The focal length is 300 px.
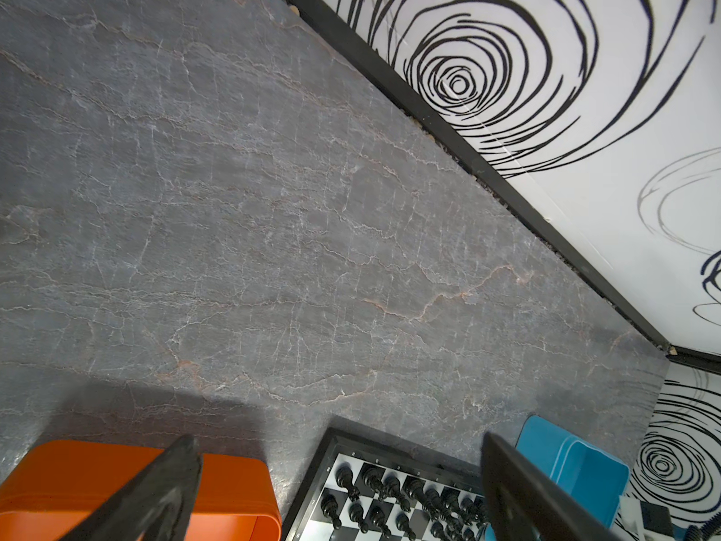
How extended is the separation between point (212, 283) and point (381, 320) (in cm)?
16.9

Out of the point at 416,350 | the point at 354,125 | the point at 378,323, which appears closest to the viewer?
the point at 354,125

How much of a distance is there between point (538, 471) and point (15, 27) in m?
0.334

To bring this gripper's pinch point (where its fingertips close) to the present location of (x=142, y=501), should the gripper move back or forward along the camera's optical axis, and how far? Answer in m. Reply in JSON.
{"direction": "back", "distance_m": 0.029}

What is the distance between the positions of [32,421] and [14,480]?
0.039 metres

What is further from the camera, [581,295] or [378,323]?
[581,295]

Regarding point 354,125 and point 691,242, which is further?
point 691,242

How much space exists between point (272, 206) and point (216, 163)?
0.174ft

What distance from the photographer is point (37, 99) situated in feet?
0.601

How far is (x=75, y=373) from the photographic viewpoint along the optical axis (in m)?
0.204

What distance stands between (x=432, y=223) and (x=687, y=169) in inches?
9.20

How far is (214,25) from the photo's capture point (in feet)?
0.741

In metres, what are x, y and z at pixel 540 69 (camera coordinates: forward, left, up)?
(0.278, -0.155, 0.164)

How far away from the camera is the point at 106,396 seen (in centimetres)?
21.4

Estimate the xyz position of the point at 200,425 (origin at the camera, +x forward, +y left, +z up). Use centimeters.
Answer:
(24.7, 13.7, -12.3)

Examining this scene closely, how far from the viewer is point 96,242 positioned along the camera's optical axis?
0.203 m

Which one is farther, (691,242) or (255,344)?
(691,242)

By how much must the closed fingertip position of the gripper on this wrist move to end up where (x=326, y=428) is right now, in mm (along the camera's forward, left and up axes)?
(210, 29, -98)

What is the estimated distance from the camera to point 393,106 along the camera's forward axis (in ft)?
0.997

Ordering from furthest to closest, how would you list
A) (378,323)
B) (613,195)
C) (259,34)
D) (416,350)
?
(613,195)
(416,350)
(378,323)
(259,34)

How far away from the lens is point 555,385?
479mm

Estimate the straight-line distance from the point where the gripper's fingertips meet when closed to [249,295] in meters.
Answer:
0.189

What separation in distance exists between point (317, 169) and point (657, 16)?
25.2 centimetres

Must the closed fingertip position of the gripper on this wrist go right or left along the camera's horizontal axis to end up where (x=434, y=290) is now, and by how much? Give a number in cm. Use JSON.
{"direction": "right", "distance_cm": 9.0}

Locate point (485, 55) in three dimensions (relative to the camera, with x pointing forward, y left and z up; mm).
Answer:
(283, -112, 180)

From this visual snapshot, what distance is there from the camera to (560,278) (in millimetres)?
456

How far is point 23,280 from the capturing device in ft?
0.613
